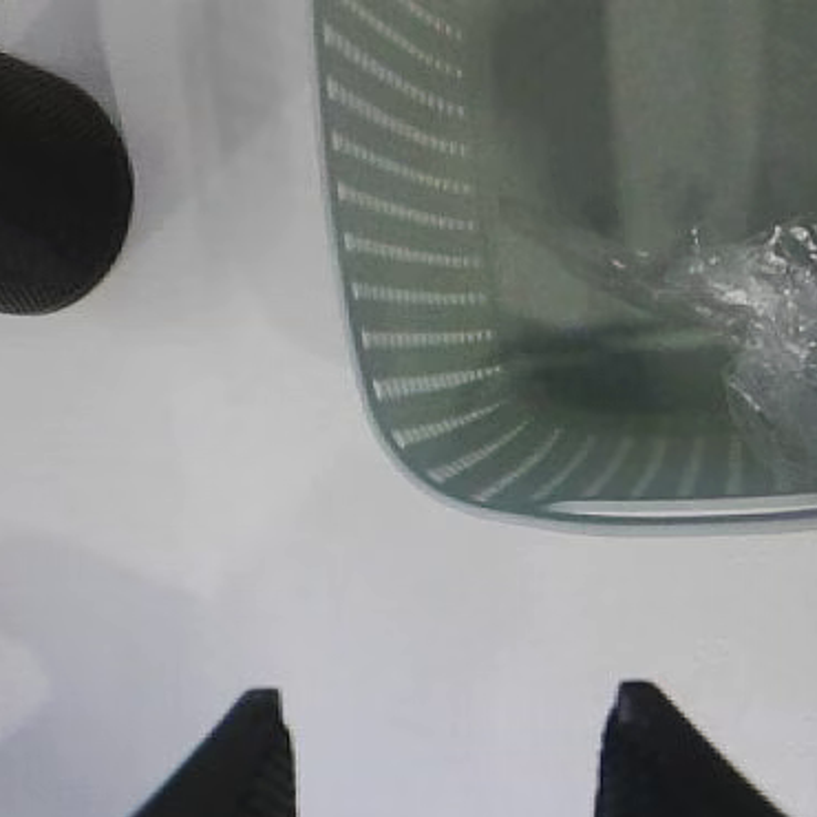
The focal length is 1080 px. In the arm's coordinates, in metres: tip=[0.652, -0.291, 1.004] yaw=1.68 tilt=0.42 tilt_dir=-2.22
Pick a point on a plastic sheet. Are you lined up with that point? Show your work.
Plastic sheet: at (789, 310)
Where the gripper would land: (594, 537)
Error right in the image: about 0.037 m
Error up in the image: about 0.047 m
Image right, in the arm's axes = (cos(yaw), sin(yaw)) = (cos(1.68), sin(1.68)) = (-0.109, 0.994)
Image up, in the arm's axes = (-sin(yaw), cos(yaw)) = (-0.994, -0.109)
Move = error right * image right + error up * image up = 0.037 * (-0.109, 0.994) + 0.047 * (-0.994, -0.109) = (-0.051, 0.032) m
Goal = tip + move = (0.652, -0.291) + (-0.051, 0.032) = (0.601, -0.259) m
Distance to move = sqrt((-0.051)^2 + 0.032^2) = 0.060 m
Lined up (within 0.02 m)? 0.060 >= 0.02, so no
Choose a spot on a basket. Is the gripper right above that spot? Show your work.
Basket: at (405, 332)
Where the gripper would land: (594, 537)
Error right in the image: about -0.053 m
Error up in the image: about 0.043 m
Image right, in the arm's axes = (cos(yaw), sin(yaw)) = (cos(1.68), sin(1.68)) = (-0.109, 0.994)
Image up, in the arm's axes = (-sin(yaw), cos(yaw)) = (-0.994, -0.109)
Move = error right * image right + error up * image up = -0.053 * (-0.109, 0.994) + 0.043 * (-0.994, -0.109) = (-0.037, -0.057) m
Goal = tip + move = (0.652, -0.291) + (-0.037, -0.057) = (0.615, -0.348) m
Distance to move = sqrt((-0.037)^2 + (-0.057)^2) = 0.068 m
Lined up (within 0.02 m)? 0.068 >= 0.02, so no
